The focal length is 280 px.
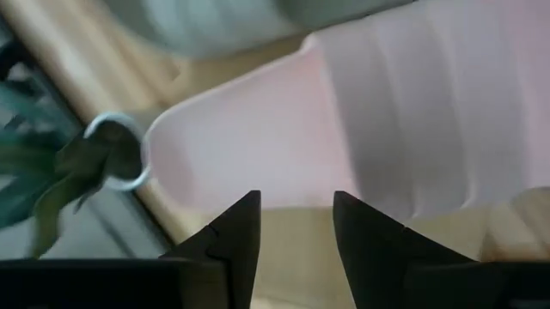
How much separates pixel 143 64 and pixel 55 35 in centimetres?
15.8

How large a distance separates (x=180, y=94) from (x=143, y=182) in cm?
12.2

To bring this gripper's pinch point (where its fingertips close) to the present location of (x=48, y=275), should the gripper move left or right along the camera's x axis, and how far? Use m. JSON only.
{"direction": "left", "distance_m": 0.038}

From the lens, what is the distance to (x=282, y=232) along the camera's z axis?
372 millimetres

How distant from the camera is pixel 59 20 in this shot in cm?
39.3

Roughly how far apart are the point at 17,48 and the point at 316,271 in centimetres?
54.3

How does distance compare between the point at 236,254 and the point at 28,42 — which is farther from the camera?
the point at 28,42

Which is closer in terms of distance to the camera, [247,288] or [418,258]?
[418,258]

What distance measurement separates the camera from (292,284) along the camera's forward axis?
0.389m

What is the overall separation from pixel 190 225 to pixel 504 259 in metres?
0.394

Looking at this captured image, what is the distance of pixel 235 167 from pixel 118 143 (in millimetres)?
195

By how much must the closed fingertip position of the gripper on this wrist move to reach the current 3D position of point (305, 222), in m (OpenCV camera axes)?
(0.027, 0.066, 0.250)

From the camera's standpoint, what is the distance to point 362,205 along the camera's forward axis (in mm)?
89

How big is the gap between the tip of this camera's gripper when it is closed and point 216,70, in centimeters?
27.8

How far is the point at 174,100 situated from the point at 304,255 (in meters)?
0.269

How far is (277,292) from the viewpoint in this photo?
40.0 cm

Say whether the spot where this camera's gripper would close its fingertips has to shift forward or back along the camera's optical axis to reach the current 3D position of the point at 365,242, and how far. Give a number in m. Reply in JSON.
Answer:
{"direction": "back", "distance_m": 0.034}

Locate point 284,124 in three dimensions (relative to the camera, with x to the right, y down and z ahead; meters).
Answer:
(0.005, -0.022, 0.190)

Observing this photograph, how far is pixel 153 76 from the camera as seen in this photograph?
371 mm

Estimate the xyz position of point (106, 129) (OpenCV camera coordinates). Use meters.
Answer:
(-0.200, -0.032, 0.325)

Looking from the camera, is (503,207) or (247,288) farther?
(503,207)

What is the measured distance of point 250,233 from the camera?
7.8cm

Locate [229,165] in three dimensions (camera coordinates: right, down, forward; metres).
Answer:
(-0.034, 0.006, 0.204)

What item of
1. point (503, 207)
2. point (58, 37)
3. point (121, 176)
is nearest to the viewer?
point (503, 207)

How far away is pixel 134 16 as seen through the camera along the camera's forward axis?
16.2 cm

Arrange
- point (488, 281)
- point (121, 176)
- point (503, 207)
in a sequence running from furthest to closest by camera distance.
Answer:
point (121, 176) → point (503, 207) → point (488, 281)

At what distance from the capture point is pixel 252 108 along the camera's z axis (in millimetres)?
190
